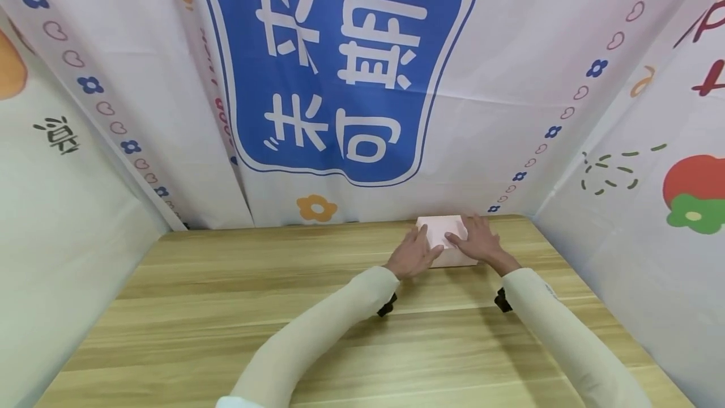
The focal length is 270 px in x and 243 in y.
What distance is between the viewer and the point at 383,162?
58.3cm

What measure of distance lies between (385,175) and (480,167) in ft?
0.73

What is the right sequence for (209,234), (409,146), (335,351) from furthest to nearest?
(209,234), (409,146), (335,351)

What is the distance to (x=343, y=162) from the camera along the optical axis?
60.0 cm

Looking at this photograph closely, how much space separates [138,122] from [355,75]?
0.44 metres

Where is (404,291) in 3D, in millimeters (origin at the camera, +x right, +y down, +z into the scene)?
(70, 205, 576)

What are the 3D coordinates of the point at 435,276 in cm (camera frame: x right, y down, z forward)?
(14.3, 17.7, 60.3)

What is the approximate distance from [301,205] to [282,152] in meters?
0.17

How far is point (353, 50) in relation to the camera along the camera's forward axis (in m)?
0.43

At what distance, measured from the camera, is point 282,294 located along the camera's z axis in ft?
1.86

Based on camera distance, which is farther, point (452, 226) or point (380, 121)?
point (452, 226)

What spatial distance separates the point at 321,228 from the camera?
2.405 ft

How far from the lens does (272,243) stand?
681 millimetres

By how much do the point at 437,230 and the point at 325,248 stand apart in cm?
27.5

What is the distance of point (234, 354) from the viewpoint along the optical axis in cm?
46.5

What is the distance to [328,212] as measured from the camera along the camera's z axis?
0.71 metres

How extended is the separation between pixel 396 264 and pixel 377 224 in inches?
9.90

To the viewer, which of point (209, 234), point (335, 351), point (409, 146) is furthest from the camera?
point (209, 234)

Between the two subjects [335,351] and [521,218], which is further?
[521,218]

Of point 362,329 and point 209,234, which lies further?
point 209,234

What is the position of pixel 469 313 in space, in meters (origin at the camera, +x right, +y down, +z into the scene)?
(0.196, 0.240, 0.540)

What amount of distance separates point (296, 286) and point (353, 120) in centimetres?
39.6

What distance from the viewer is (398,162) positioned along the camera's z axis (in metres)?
0.58
